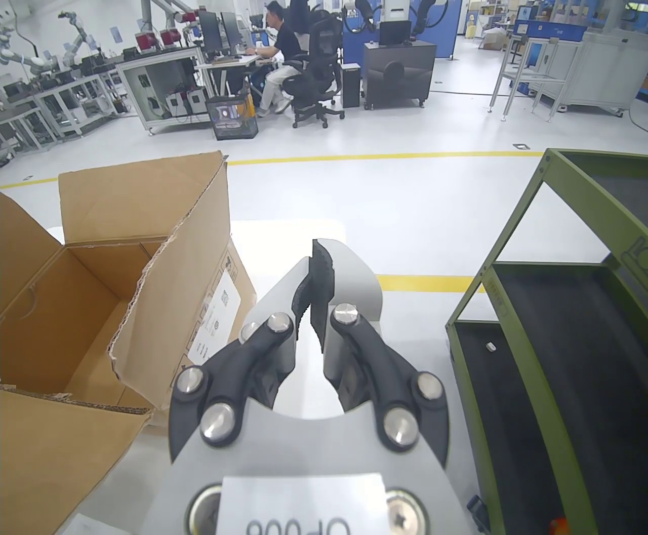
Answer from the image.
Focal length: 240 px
Estimate depth: the white tag at pixel (297, 506).
A: 0.05m B: 0.09m C: 0.07m D: 0.03m
A
Estimate the true distance between the white tag at pixel (297, 506) and the spot at pixel (487, 19).
A: 11.71m B: 7.57m
B
Depth reading at the spot at pixel (211, 93)?
A: 5.58m B: 2.77m
B
How far does the camera sit from the spot at pixel (487, 19)?
A: 4.37m B: 1.50m C: 0.87m D: 2.56m
A
hey which is further back, the spot at pixel (389, 269) or the spot at pixel (67, 79)
A: the spot at pixel (389, 269) B: the spot at pixel (67, 79)
B
What's the depth to the spot at pixel (264, 358)?
A: 0.03m B: 0.01m C: 0.08m D: 0.04m
C
